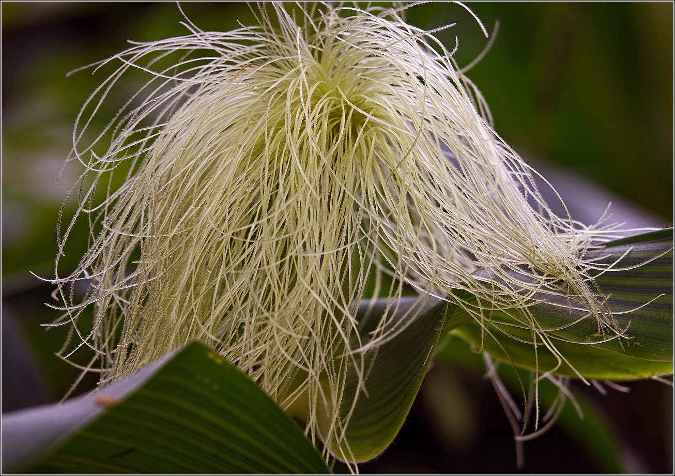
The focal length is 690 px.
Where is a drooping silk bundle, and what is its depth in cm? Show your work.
Position in the image: (304, 199)
Endpoints: (73, 219), (603, 231)
Size in the image = √((603 − 73)² + (231 − 219)²) = 530 px
Actual size ≈ 13.0 cm
Depth = focal length × actual size / size in the image = 690 × 13.0 / 530 = 16.9 cm
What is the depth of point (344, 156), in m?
0.165
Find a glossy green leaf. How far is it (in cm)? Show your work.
Position in the image: (189, 427)
Endpoints: (3, 434), (295, 424)
Size in the image = √((295 − 3)² + (434 − 424)²) = 292 px
Actual size ≈ 5.3 cm
Depth = focal length × actual size / size in the image = 690 × 5.3 / 292 = 12.5 cm
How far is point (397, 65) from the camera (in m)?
0.168
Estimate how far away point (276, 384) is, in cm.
16.3
